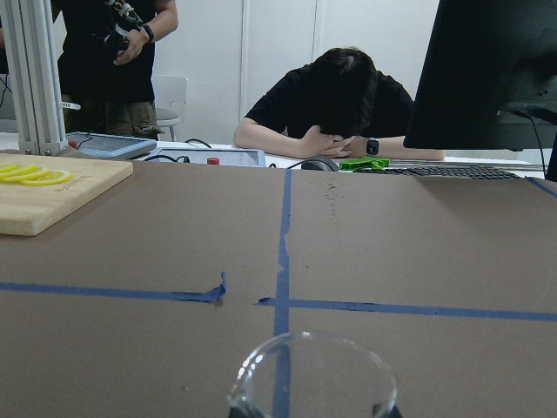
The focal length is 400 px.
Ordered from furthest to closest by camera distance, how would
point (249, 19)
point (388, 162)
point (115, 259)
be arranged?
point (249, 19) > point (388, 162) > point (115, 259)

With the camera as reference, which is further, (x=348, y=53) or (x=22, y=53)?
(x=348, y=53)

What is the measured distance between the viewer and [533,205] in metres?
0.553

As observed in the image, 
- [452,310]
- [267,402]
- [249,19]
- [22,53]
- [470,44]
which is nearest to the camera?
[267,402]

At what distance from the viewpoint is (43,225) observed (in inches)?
15.32

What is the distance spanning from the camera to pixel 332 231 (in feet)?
1.427

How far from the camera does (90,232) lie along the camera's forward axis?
399 millimetres

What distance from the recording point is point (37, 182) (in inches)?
18.42

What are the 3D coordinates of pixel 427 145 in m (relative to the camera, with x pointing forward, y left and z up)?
(0.730, -0.269, 0.112)

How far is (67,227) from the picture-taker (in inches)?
15.94

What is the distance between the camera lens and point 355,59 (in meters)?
1.177

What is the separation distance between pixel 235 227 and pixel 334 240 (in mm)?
106

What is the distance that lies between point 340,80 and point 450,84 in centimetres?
51.8

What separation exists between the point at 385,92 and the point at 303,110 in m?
0.270

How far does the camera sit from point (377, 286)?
1.083 ft

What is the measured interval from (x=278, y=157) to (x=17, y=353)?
1035 mm

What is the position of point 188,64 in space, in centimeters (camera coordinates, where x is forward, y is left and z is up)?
(241.2, 54.6, 85.6)

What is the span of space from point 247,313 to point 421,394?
122 millimetres

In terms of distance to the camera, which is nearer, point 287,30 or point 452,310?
point 452,310

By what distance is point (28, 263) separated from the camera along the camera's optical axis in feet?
1.103

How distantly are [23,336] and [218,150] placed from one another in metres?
0.894

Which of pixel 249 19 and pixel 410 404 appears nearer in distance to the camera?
pixel 410 404

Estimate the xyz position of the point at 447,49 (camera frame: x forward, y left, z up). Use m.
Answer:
(0.658, -0.275, 0.259)
